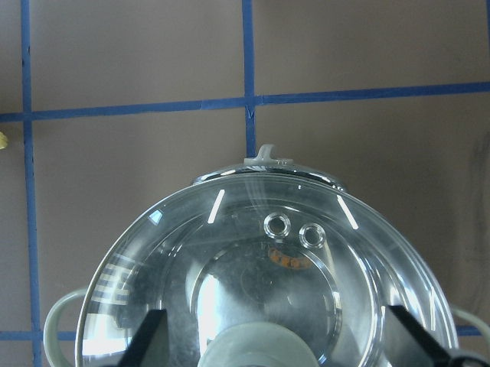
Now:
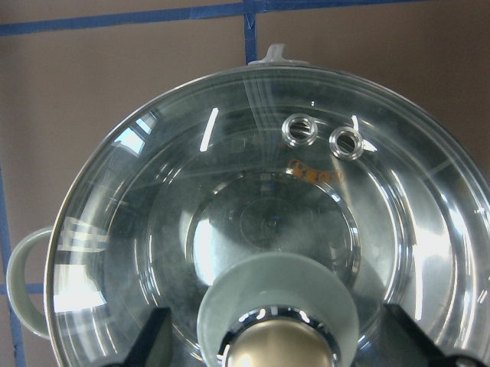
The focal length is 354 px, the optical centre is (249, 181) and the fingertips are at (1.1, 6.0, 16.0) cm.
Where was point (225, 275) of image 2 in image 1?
[218, 338]
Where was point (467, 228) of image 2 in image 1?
[421, 308]
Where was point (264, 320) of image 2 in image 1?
out of view
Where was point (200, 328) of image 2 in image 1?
out of view
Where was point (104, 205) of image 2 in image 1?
[130, 266]
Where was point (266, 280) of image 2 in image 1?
[251, 344]
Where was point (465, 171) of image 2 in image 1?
[411, 255]
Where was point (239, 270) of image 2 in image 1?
[226, 334]
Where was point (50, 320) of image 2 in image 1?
[78, 362]
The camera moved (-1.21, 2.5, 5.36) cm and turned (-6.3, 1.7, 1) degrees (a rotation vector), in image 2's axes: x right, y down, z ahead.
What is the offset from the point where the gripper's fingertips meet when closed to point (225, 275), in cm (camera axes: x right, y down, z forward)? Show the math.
Same point in image 1: (218, 338)
Lens distortion: small
Without the rotation = (218, 338) rotated by (6.3, -1.7, -1) degrees = (211, 294)
Disparity in y = 294 - 275 = 19 px
Pixels from centre = 294 - 181 = 113 px
Depth = (focal length * move down - pixels from centre * move ahead) / disparity = (354 * 2.5 - 113 * 5.36) / 19 = (885 - 605.68) / 19 = 279.32 / 19 = 14.7 cm
Right of the camera = (x - centre x) * depth / focal length = (225 - 249) * 14.7 / 354 = -1.0 cm
Down from the camera = (y - centre y) * depth / focal length = (275 - 181) * 14.7 / 354 = 3.9 cm
From the fingertips = (right, down, depth) - fingertips = (-1.0, 3.9, 14.7) - (1.1, 6.0, 16.0) = (-2.1, -2.1, -1.3) cm
If I closed now, would that point be between the fingertips? no
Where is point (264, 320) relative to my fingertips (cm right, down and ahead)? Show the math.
Same point in image 1: out of view, so can't triangulate
Depth: about 12.6 cm
Right of the camera = (x - centre x) * depth / focal length = (264 - 249) * 12.6 / 354 = 0.5 cm
Down from the camera = (y - centre y) * depth / focal length = (320 - 181) * 12.6 / 354 = 4.9 cm
From the fingertips = (right, down, depth) - fingertips = (0.5, 4.9, 12.6) - (1.1, 6.0, 16.0) = (-0.6, -1.1, -3.4) cm
If I closed now, would that point be between the fingertips? maybe
